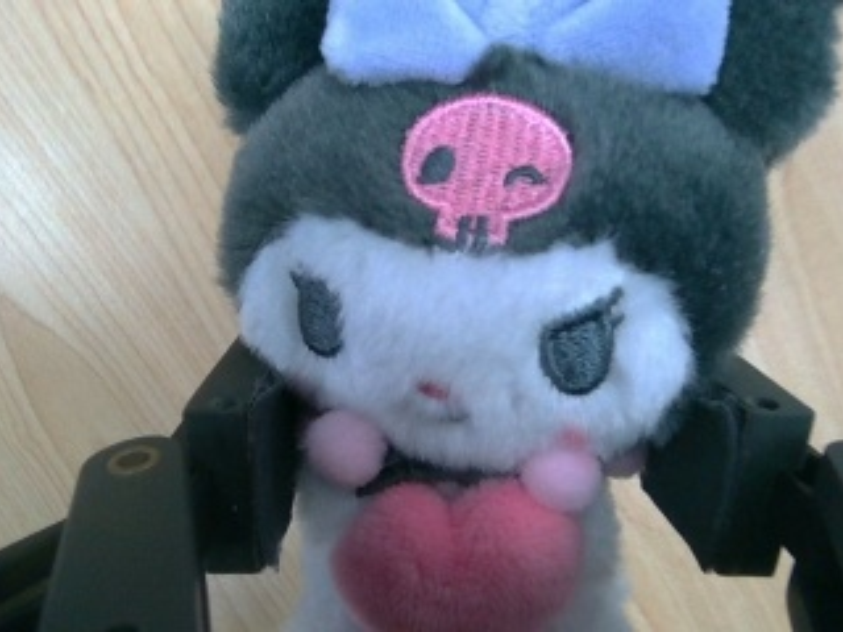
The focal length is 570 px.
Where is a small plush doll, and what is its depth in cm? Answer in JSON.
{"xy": [496, 227], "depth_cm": 6.4}
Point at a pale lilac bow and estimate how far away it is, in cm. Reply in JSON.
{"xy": [393, 40], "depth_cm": 6.3}
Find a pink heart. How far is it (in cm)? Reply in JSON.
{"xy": [459, 564], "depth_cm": 7.0}
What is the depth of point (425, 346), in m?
0.07
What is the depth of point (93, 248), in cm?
17.3
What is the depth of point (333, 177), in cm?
6.7
